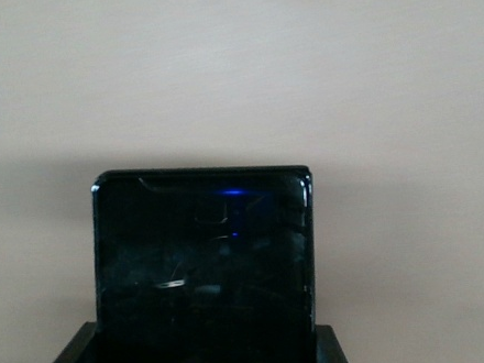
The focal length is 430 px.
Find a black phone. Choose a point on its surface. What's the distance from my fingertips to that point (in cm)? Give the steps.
Where the fingertips would meet: at (207, 339), depth ~ 16.4 cm
Black phone: at (205, 250), depth ~ 13.5 cm
Forward = object depth - fingertip depth = 13.5 - 16.4 = -2.9 cm
Right of the fingertips ~ 0.1 cm
Down from the fingertips ~ -4.0 cm
Total distance = sqrt(forward**2 + right**2 + down**2) = sqrt((-2.9)**2 + 0.1**2 + (-4.0)**2) = 4.9 cm
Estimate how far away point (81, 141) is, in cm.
19.4
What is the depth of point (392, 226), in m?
0.203
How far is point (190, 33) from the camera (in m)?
0.187
